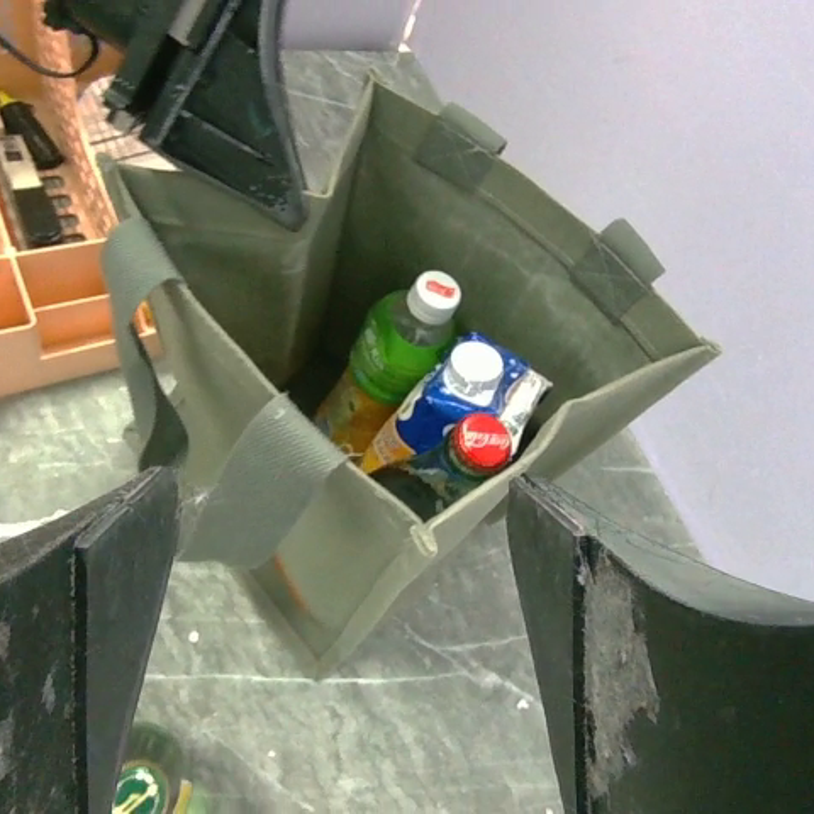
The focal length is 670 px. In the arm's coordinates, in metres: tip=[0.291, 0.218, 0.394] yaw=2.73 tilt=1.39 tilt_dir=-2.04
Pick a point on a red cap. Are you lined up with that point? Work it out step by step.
Red cap: pixel (482, 440)
Spot straight below the gripper: (202, 670)
Gap right in the image ≈ 0.087 m
Gap up in the image ≈ 0.068 m
Image right, in the arm's axes = (cos(yaw), sin(yaw)) = (cos(2.73), sin(2.73)) = (-0.916, 0.400)
Image up, in the arm's axes = (-sin(yaw), cos(yaw)) = (-0.400, -0.916)
Move = gap right × image right + gap up × image up = 0.087 × (-0.916, 0.400) + 0.068 × (-0.400, -0.916) = (-0.107, -0.027) m
Goal = tip + move = (0.291, 0.218) + (-0.107, -0.027) = (0.184, 0.191) m
Distance to move = √((-0.107)² + (-0.027)²) = 0.110 m
Lined up (within 0.02 m)? 0.110 ≥ 0.02, so no
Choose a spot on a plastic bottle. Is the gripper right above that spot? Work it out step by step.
Plastic bottle: pixel (407, 331)
Spot straight below the gripper: (202, 670)
Gap right in the image ≈ 0.090 m
Gap up in the image ≈ 0.186 m
Image right, in the arm's axes = (cos(yaw), sin(yaw)) = (cos(2.73), sin(2.73)) = (-0.916, 0.400)
Image up, in the arm's axes = (-sin(yaw), cos(yaw)) = (-0.400, -0.916)
Move = gap right × image right + gap up × image up = 0.090 × (-0.916, 0.400) + 0.186 × (-0.400, -0.916) = (-0.157, -0.134) m
Goal = tip + move = (0.291, 0.218) + (-0.157, -0.134) = (0.134, 0.084) m
Distance to move = √((-0.157)² + (-0.134)²) = 0.206 m
Lined up (within 0.02 m)? 0.206 ≥ 0.02, so no
